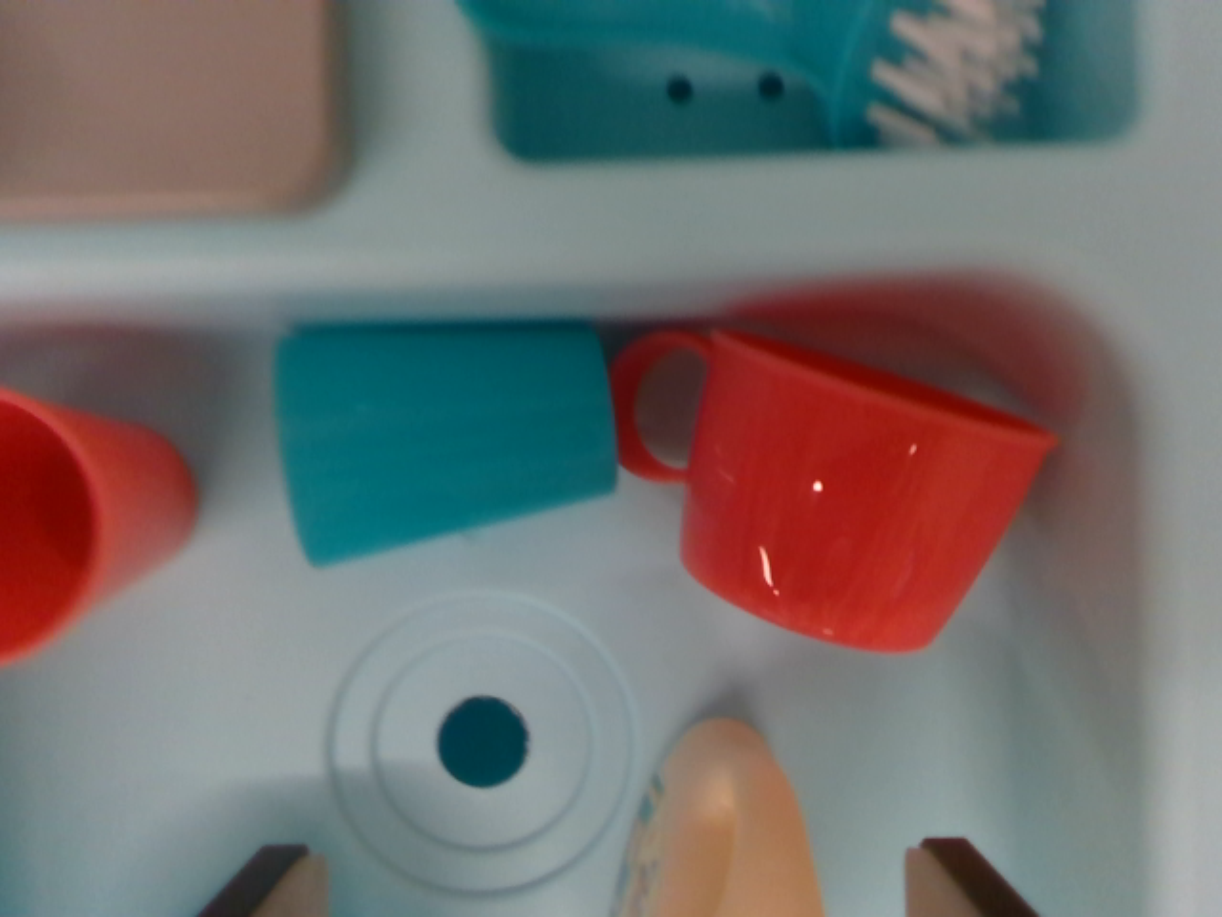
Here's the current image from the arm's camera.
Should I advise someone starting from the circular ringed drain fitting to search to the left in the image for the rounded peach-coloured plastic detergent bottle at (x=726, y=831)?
No.
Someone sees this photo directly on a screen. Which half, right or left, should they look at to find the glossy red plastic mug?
Right.
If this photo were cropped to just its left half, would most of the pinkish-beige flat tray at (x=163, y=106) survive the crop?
Yes.
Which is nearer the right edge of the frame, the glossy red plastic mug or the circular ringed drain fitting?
The glossy red plastic mug.
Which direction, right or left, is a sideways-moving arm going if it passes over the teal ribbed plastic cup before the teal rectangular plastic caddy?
Right.
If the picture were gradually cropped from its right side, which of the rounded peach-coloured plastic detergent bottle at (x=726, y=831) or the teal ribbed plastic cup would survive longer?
The teal ribbed plastic cup.
